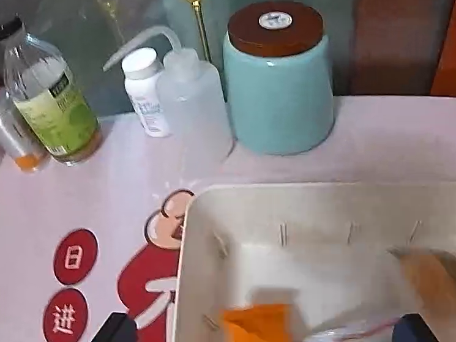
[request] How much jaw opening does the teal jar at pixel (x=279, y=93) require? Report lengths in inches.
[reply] 3.9
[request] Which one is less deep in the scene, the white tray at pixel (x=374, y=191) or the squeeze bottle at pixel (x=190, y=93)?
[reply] white tray
